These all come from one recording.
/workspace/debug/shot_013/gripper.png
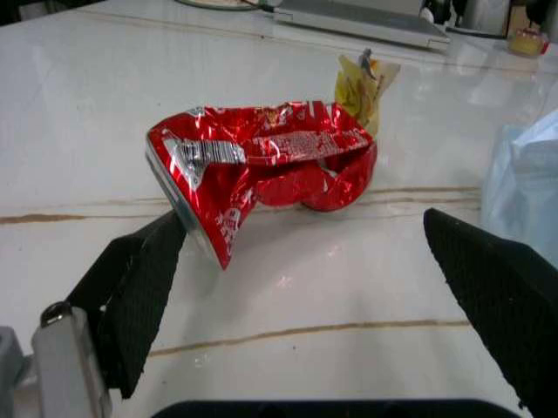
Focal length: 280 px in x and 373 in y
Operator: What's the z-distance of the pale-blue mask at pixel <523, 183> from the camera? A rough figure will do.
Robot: ~6 inches.
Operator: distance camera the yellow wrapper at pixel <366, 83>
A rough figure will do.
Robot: ~8 inches.
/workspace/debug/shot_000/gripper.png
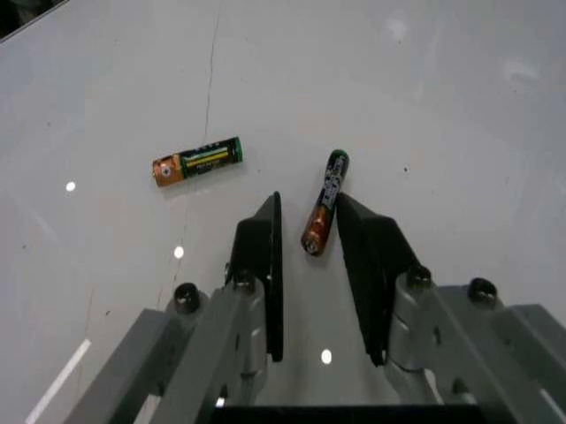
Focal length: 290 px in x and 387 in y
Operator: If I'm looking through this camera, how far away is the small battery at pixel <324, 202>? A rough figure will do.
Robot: ~5 inches.
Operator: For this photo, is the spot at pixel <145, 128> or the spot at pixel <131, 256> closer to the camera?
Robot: The spot at pixel <131, 256>.
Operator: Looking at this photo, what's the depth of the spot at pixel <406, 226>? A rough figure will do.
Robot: ~5 inches.
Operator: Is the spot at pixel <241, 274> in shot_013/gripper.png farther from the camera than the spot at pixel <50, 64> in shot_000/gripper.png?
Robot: Nope.
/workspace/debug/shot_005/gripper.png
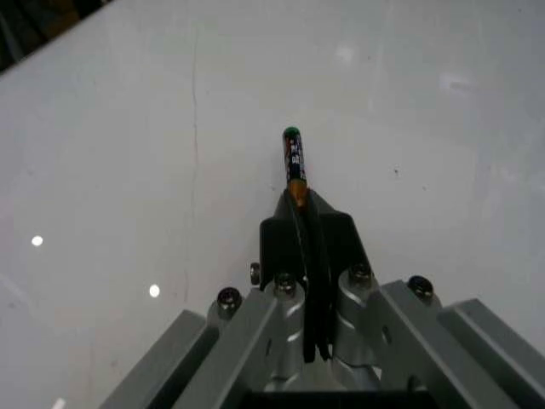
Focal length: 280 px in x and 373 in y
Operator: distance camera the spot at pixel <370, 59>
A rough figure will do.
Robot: ~8 inches.
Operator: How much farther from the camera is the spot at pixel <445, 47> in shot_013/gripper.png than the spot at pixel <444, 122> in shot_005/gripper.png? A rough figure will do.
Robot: 12 inches.
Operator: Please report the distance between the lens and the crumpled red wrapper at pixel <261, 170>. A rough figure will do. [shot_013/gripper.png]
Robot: ~5 inches.
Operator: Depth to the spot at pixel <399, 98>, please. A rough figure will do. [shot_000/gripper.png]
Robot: ~7 inches.
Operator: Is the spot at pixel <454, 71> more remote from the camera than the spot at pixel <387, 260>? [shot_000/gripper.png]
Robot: Yep.
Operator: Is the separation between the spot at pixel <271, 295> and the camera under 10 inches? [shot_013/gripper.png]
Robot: Yep.
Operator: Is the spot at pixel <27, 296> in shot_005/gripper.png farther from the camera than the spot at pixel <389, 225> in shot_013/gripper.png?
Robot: Nope.
